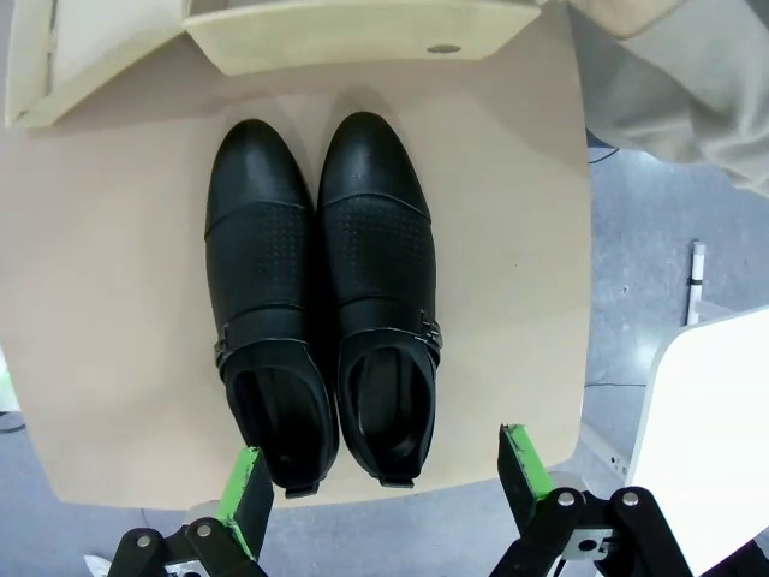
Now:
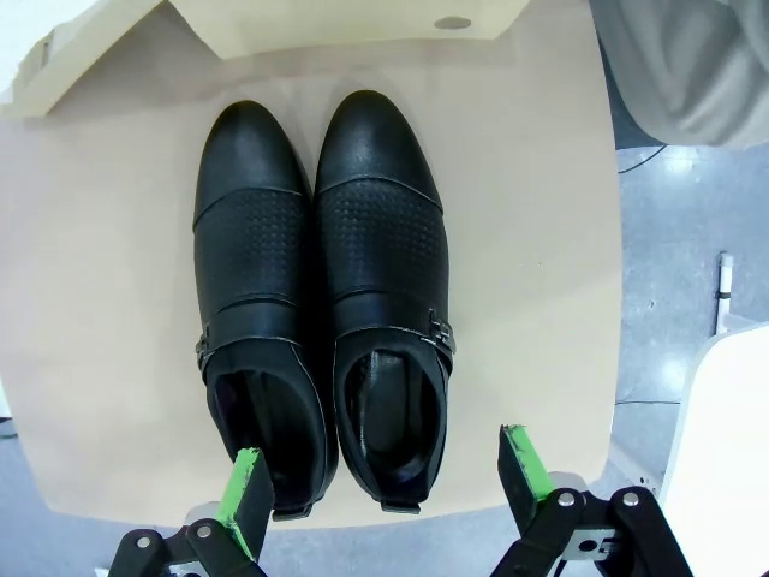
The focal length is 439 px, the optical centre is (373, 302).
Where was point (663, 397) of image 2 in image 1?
[635, 380]
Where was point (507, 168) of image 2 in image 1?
[488, 182]
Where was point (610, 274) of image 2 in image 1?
[579, 276]
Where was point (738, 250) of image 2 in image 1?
[710, 239]
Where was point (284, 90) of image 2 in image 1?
[285, 106]
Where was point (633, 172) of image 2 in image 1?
[607, 161]
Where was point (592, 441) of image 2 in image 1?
[563, 423]
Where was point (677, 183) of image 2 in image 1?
[651, 173]
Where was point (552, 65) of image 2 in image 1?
[532, 86]
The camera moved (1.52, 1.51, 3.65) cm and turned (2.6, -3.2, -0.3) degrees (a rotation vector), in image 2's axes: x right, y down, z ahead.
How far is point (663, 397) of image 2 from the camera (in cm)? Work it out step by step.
In image 1: (635, 380)
Lens distortion: too large to triangulate
Depth by eye: about 114.5 cm
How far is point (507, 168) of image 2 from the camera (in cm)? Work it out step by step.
In image 1: (488, 182)
Lens distortion: too large to triangulate
Depth by eye: about 29.0 cm
